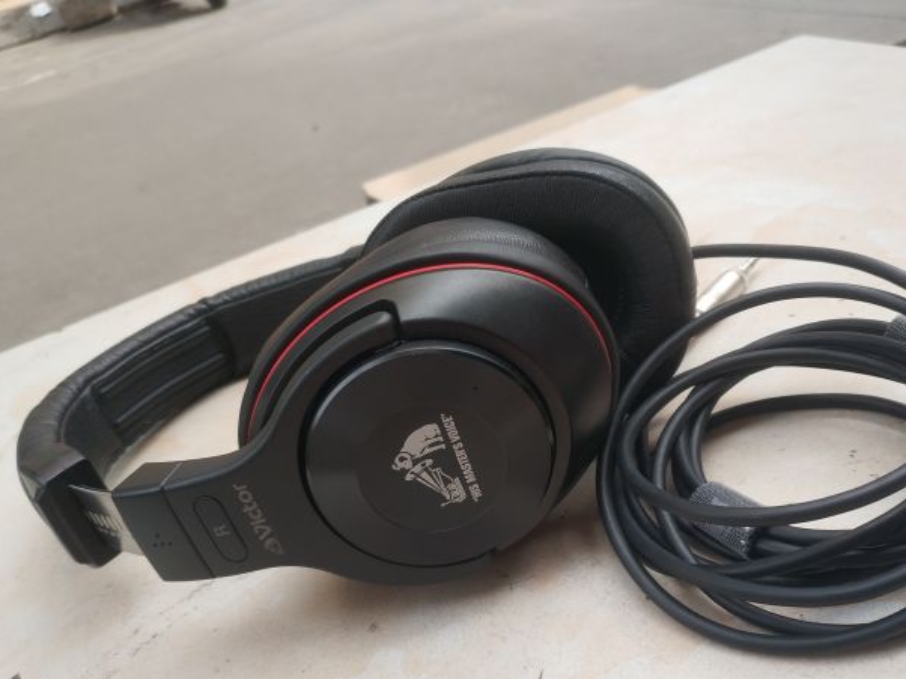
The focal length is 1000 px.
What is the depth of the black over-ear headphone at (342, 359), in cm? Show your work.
Edges: (65, 549), (690, 239)
Physical size across the view ≈ 20.0 cm
Size in pixels = √((690 - 65)² + (549 - 239)²) = 698 px
Distance = focal length × physical size / size in pixels = 1000 × 20.0 / 698 = 28.7 cm
